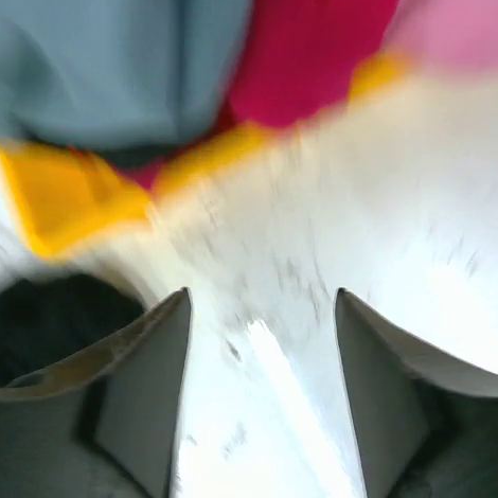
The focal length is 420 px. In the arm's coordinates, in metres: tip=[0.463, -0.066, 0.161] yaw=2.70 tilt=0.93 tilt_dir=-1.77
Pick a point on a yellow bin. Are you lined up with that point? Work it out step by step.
Yellow bin: pixel (68, 196)
Spot straight below the gripper: (324, 280)
Offset right in the image ≈ -0.168 m
Offset up in the image ≈ 0.058 m
Image right, in the arm's axes = (cos(yaw), sin(yaw)) = (cos(2.70), sin(2.70)) = (-0.904, 0.427)
Image up, in the arm's axes = (-sin(yaw), cos(yaw)) = (-0.427, -0.904)
Move = offset right × image right + offset up × image up = -0.168 × (-0.904, 0.427) + 0.058 × (-0.427, -0.904) = (0.127, -0.124) m
New position = tip + move = (0.463, -0.066) + (0.127, -0.124) = (0.590, -0.190) m
Length of the move = √(0.127² + (-0.124)²) = 0.177 m
Lined up (within 0.02 m)? 0.177 ≥ 0.02, so no
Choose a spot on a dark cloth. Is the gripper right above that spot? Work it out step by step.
Dark cloth: pixel (34, 323)
Spot straight below the gripper: (324, 280)
Offset right in the image ≈ -0.221 m
Offset up in the image ≈ -0.035 m
Image right, in the arm's axes = (cos(yaw), sin(yaw)) = (cos(2.70), sin(2.70)) = (-0.904, 0.427)
Image up, in the arm's axes = (-sin(yaw), cos(yaw)) = (-0.427, -0.904)
Move = offset right × image right + offset up × image up = -0.221 × (-0.904, 0.427) + (-0.035) × (-0.427, -0.904) = (0.215, -0.063) m
New position = tip + move = (0.463, -0.066) + (0.215, -0.063) = (0.678, -0.129) m
Length of the move = √(0.215² + (-0.063)²) = 0.224 m
Lined up (within 0.02 m)? 0.224 ≥ 0.02, so no
